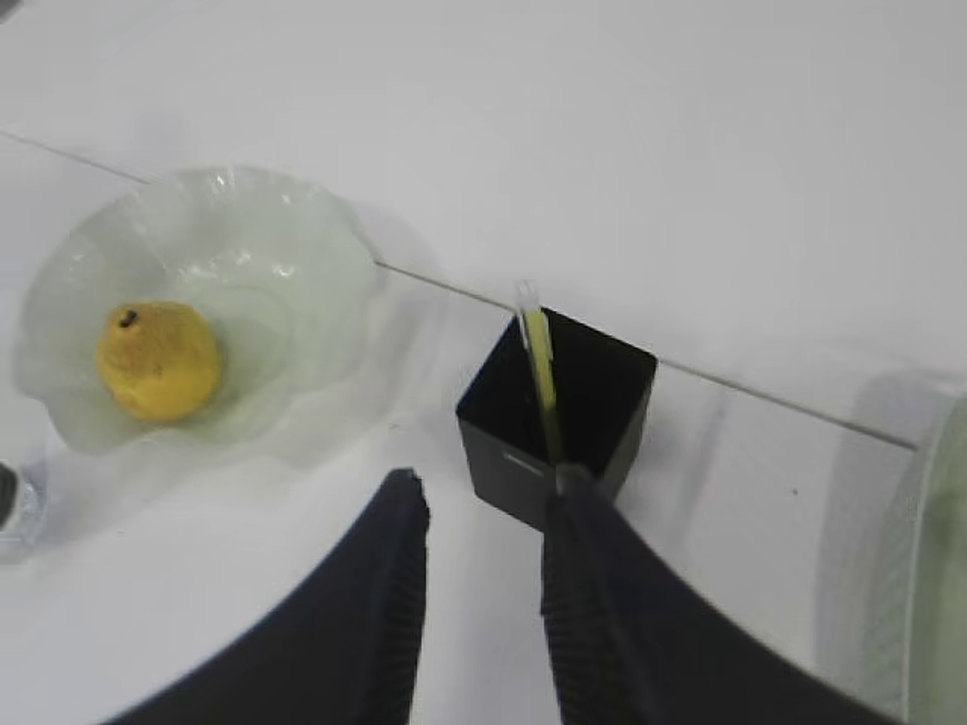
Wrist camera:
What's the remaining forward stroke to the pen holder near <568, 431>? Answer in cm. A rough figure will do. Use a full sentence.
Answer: The gripper's remaining advance to be level with the pen holder near <568, 431> is 27 centimetres.
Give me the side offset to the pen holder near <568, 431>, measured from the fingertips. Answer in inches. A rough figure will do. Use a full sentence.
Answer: To line the gripper up with the pen holder near <568, 431>, it needs to move 2 inches right.
